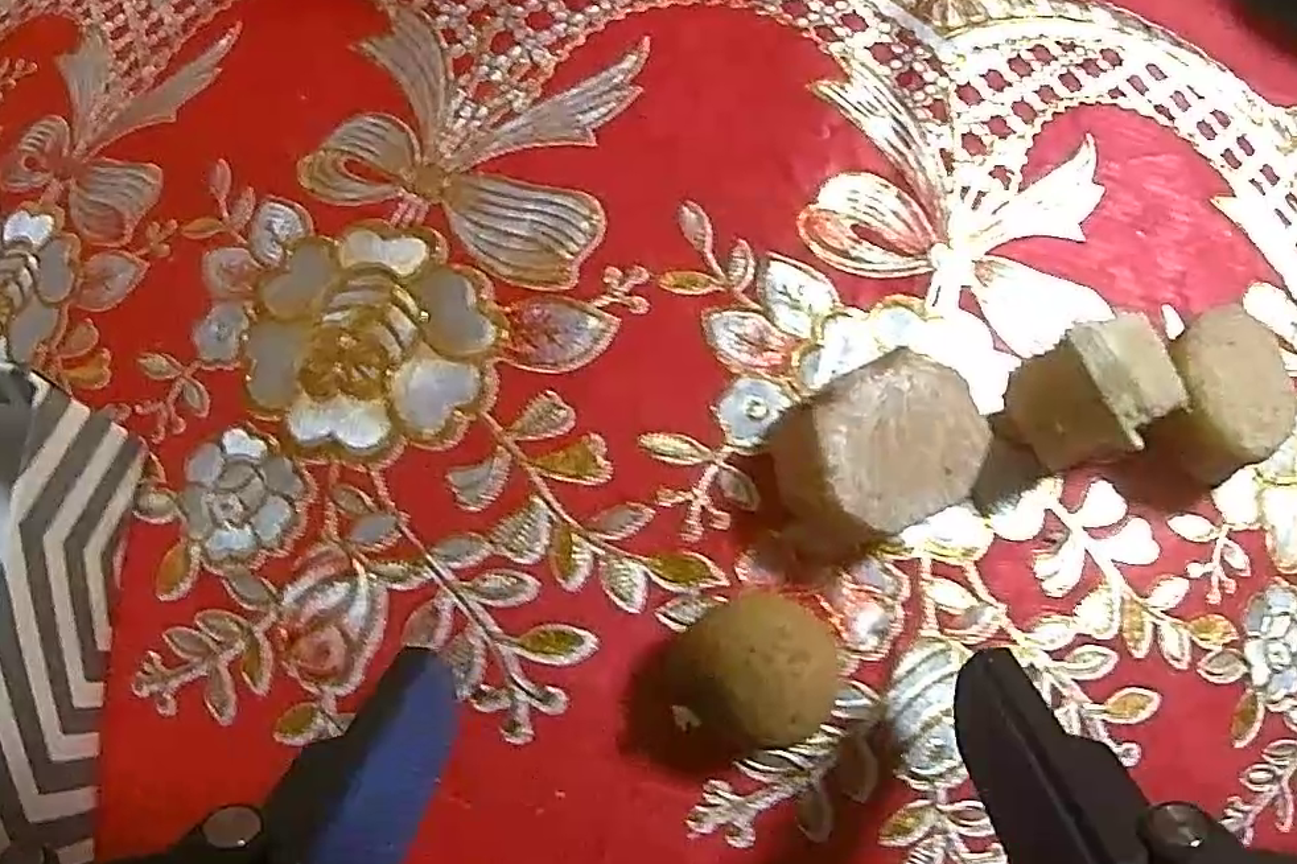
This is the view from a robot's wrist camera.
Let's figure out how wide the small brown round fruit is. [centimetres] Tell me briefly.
Close to 2.4 centimetres.

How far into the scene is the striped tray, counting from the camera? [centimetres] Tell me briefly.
Looks like 10.1 centimetres.

